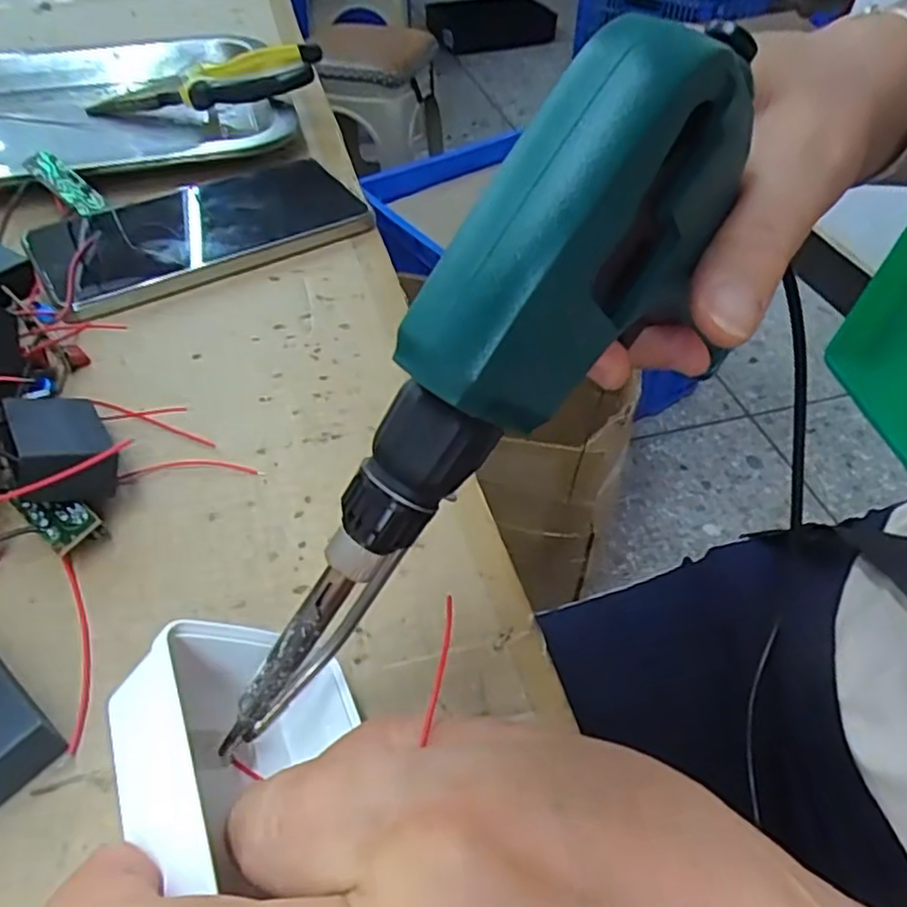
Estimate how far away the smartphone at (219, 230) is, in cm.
36.2
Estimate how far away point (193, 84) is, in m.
0.452
